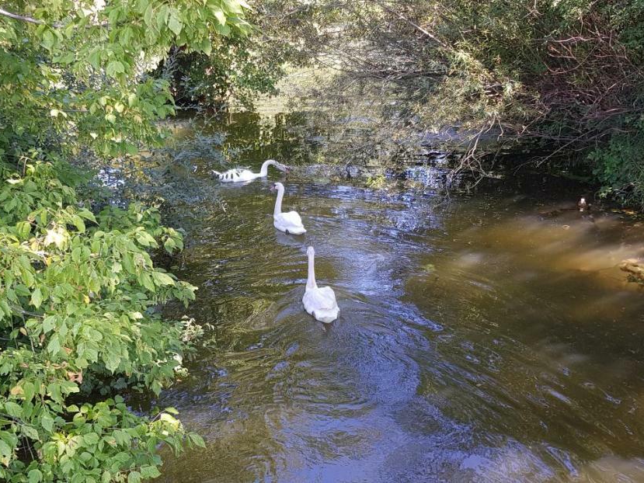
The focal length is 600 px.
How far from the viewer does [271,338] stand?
7235 mm

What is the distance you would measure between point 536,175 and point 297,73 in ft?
20.7

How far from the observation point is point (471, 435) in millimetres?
5703

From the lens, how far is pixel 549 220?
11239mm

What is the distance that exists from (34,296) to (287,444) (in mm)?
3236

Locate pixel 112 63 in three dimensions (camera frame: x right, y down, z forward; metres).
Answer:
(-1.07, -0.91, 2.95)

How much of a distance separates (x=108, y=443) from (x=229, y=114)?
17.7 metres

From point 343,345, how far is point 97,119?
390 cm

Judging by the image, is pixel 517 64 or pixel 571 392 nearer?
pixel 571 392

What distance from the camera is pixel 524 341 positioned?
7.22 metres

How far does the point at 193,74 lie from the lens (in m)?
19.3

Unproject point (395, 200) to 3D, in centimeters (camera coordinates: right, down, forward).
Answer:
(145, -82, 1222)

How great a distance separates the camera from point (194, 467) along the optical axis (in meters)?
5.10

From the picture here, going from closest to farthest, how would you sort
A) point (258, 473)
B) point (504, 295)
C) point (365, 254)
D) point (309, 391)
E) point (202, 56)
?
point (258, 473) → point (309, 391) → point (504, 295) → point (365, 254) → point (202, 56)

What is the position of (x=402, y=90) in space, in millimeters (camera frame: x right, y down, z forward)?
(1607, -3094, 12486)

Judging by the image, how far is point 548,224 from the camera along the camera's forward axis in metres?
11.1

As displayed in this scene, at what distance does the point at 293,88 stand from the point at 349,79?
2.38 m

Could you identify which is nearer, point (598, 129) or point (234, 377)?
point (234, 377)

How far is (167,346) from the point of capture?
5.23 m

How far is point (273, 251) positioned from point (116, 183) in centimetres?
302

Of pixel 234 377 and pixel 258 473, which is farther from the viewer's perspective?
pixel 234 377

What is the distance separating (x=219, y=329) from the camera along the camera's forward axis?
7.30m

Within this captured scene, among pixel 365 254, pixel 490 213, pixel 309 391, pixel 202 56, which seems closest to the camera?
pixel 309 391
